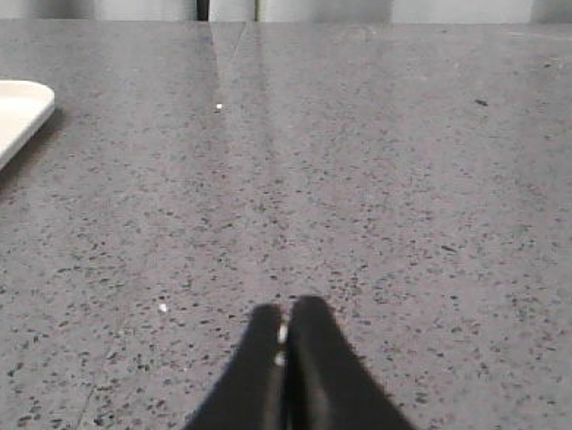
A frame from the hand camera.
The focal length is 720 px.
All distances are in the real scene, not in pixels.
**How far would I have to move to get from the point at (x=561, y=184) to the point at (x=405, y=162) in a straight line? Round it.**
8 cm

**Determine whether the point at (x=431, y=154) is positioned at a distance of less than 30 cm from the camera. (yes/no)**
no

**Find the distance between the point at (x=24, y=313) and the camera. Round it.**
26 cm

